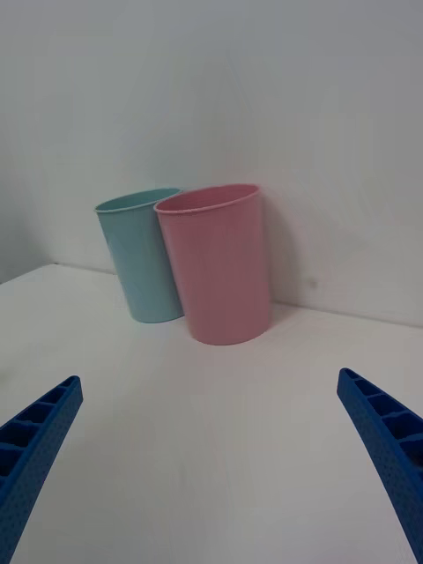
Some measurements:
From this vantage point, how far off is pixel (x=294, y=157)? That's 51.2cm.
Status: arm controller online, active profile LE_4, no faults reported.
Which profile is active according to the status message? The active profile is LE_4.
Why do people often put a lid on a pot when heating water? A lid traps heat and steam, so the water boils sooner.
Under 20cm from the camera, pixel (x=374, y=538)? no
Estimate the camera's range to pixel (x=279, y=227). Around 57.6cm.
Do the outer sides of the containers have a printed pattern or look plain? They look plain, with no printed pattern.
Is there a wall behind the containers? Yes, there is.
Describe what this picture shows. A pink container and a blue-green container stand side by side on a white surface against a pale wall, with two blue gripper fingers at the lower edges.
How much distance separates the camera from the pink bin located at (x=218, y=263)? 49.1cm, roughly.
